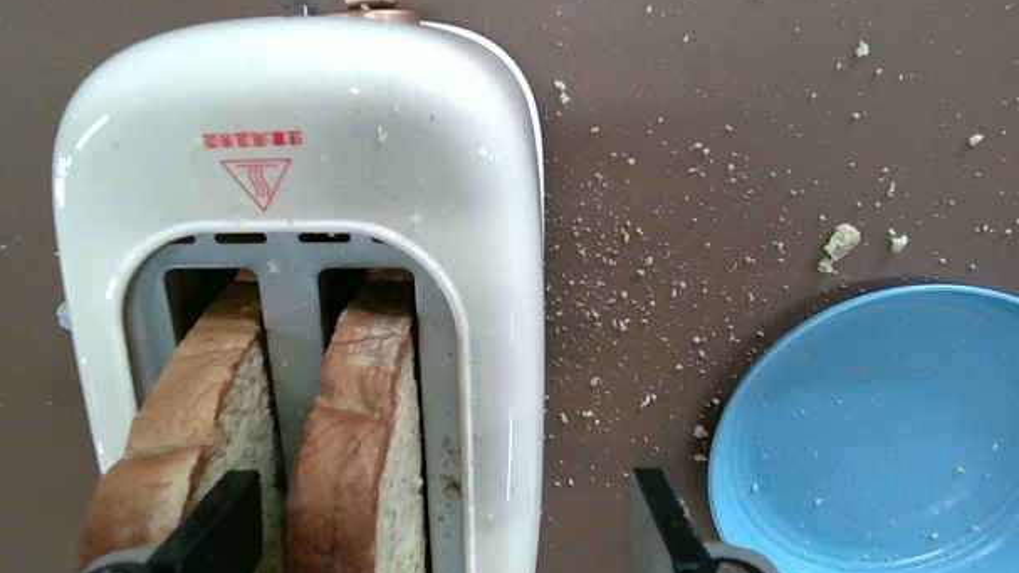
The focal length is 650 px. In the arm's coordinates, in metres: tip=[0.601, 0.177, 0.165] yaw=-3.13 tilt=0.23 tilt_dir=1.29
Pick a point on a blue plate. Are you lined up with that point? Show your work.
Blue plate: pixel (863, 462)
Where the gripper would land: (452, 455)
Error right in the picture ≈ 0.200 m
Error up in the picture ≈ -0.114 m
Picture right, in the arm's axes = (cos(yaw), sin(yaw)) = (cos(-3.13), sin(-3.13)) = (-1.000, -0.012)
Picture up, in the arm's axes = (-sin(yaw), cos(yaw)) = (0.012, -1.000)
Move = error right × picture right + error up × picture up = 0.200 × (-1.000, -0.012) + (-0.114) × (0.012, -1.000) = (-0.201, 0.112) m
Goal = tip + move = (0.601, 0.177) + (-0.201, 0.112) = (0.400, 0.289) m
Distance to move = √((-0.201)² + 0.112²) = 0.230 m
Lined up (within 0.02 m)? 0.230 ≥ 0.02, so no
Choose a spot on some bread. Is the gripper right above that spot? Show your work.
Bread: pixel (356, 513)
Where the gripper would land: (452, 455)
Error right in the picture ≈ -0.015 m
Error up in the picture ≈ 0.015 m (measured parallel to the ground, though from here the point appears below the landing spot)
Picture right, in the arm's axes = (cos(yaw), sin(yaw)) = (cos(-3.13), sin(-3.13)) = (-1.000, -0.012)
Picture up, in the arm's axes = (-sin(yaw), cos(yaw)) = (0.012, -1.000)
Move = error right × picture right + error up × picture up = -0.015 × (-1.000, -0.012) + 0.015 × (0.012, -1.000) = (0.015, -0.015) m
Goal = tip + move = (0.601, 0.177) + (0.015, -0.015) = (0.616, 0.162) m
Distance to move = √(0.015² + (-0.015)²) = 0.021 m
Lined up (within 0.02 m)? 0.021 ≥ 0.02, so no
